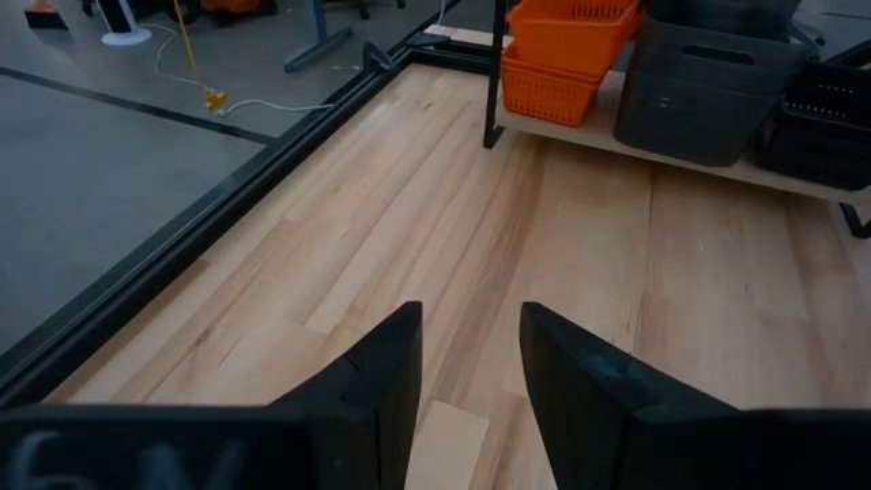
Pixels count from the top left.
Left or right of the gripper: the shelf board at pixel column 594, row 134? Pretty sure it's right.
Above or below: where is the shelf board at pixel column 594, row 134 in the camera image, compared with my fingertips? In the camera image, the shelf board at pixel column 594, row 134 is above the fingertips.
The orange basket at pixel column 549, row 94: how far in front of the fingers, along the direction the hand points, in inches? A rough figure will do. About 16 in, forward only.
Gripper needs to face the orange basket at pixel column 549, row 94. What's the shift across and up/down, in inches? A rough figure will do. That's 4 in right and 2 in up.
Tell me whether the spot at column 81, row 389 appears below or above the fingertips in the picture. In the picture, the spot at column 81, row 389 is below the fingertips.
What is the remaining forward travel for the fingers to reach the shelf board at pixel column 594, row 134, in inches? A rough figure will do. 16 in or so.
